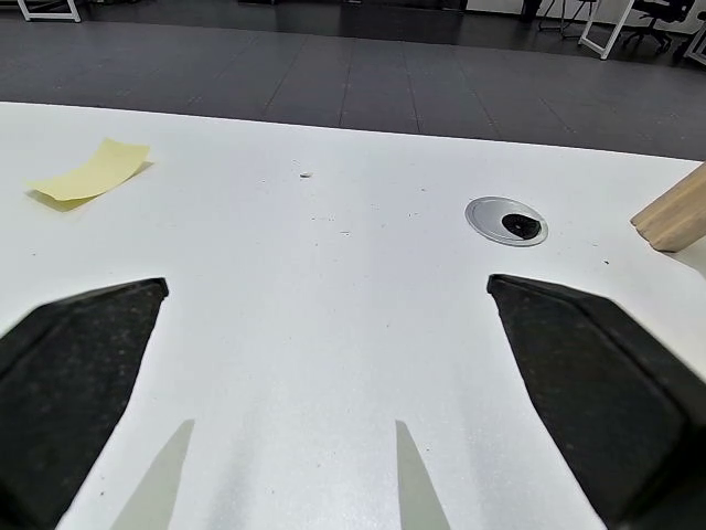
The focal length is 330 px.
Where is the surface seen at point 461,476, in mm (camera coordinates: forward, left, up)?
(136, -47, -82)

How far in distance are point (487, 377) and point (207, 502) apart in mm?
134

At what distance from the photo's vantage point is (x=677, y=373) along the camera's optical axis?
0.050 meters

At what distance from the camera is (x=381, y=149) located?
0.335m

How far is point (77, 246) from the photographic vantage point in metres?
0.218

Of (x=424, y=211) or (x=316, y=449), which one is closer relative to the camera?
(x=316, y=449)

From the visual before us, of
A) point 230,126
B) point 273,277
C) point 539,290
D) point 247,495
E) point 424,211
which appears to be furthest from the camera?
point 230,126

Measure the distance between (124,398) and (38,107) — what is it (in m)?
0.448

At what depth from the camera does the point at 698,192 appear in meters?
0.226

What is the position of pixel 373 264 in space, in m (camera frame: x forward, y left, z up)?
(0.221, -0.018, 0.007)

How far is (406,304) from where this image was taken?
0.652 ft

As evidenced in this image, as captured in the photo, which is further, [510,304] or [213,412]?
[213,412]

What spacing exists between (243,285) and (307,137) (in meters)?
0.204

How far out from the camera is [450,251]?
234 millimetres

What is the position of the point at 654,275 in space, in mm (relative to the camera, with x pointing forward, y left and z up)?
(231, -214, 0)

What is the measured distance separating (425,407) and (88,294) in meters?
0.137

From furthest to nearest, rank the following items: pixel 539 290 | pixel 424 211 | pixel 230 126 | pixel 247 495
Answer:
pixel 230 126
pixel 424 211
pixel 247 495
pixel 539 290

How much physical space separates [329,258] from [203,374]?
10.2 centimetres

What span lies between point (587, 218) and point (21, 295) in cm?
39.7

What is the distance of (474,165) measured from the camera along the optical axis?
0.324 m

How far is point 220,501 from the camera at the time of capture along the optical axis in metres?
0.125

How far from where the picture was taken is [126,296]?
80mm

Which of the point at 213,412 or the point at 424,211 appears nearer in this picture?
the point at 213,412
